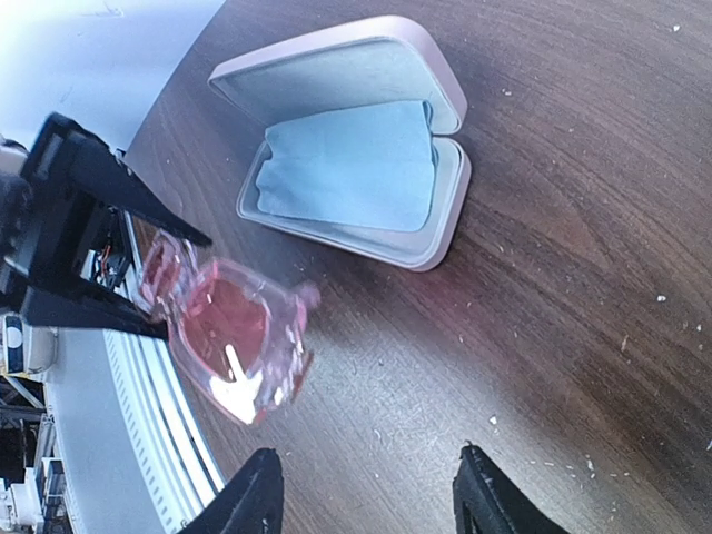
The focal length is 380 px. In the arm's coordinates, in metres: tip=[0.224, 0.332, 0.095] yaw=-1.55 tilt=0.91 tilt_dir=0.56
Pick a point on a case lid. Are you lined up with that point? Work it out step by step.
Case lid: at (379, 60)
Spot straight below the gripper: (466, 430)
Gap right in the picture ≈ 0.002 m
Gap up in the picture ≈ 0.156 m
Picture right, in the arm's axes = (cos(yaw), sin(yaw)) = (cos(-1.55), sin(-1.55)) = (0.021, -1.000)
Picture up, in the arm's axes = (-sin(yaw), cos(yaw)) = (1.000, 0.021)
Move = gap right × picture right + gap up × picture up = 0.002 × (0.021, -1.000) + 0.156 × (1.000, 0.021) = (0.156, 0.001) m
Target = tip + move = (0.224, 0.332) + (0.156, 0.001) = (0.380, 0.333) m
Distance to move = √(0.156² + 0.001²) = 0.156 m
Lined up (within 0.02 m)? 0.156 ≥ 0.02, so no
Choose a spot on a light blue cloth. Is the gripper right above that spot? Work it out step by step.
Light blue cloth: at (354, 166)
Spot straight below the gripper: (466, 430)
Gap right in the picture ≈ -0.048 m
Gap up in the picture ≈ 0.145 m
Picture right, in the arm's axes = (cos(yaw), sin(yaw)) = (cos(-1.55), sin(-1.55)) = (0.021, -1.000)
Picture up, in the arm's axes = (-sin(yaw), cos(yaw)) = (1.000, 0.021)
Move = gap right × picture right + gap up × picture up = -0.048 × (0.021, -1.000) + 0.145 × (1.000, 0.021) = (0.144, 0.051) m
Target = tip + move = (0.224, 0.332) + (0.144, 0.051) = (0.368, 0.383) m
Distance to move = √(0.144² + 0.051²) = 0.153 m
Lined up (within 0.02 m)? 0.153 ≥ 0.02, so no
